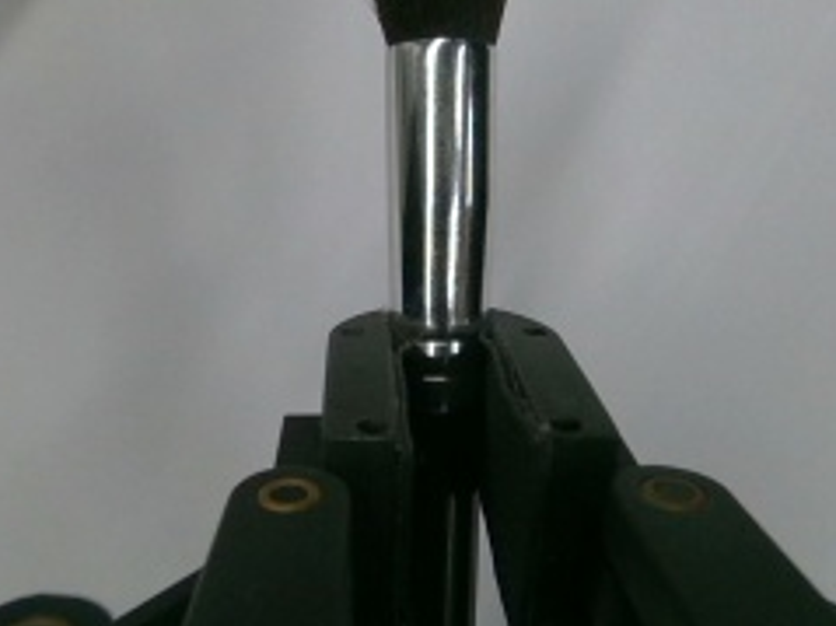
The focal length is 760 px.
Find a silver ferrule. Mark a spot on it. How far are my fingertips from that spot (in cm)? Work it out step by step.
Where the fingertips would meet: at (426, 382), depth ≈ 11.4 cm
Silver ferrule: at (438, 64), depth ≈ 7.8 cm
Forward = object depth − fingertip depth = 7.8 − 11.4 = -3.6 cm
Right of the fingertips ≈ -0.2 cm
Down from the fingertips ≈ -3.5 cm
Distance = √(forward² + right² + down²) = √((-3.6)² + (-0.2)² + (-3.5)²) = 5.0 cm
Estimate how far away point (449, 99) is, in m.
0.078
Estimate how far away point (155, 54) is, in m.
0.182
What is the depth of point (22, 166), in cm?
17.9
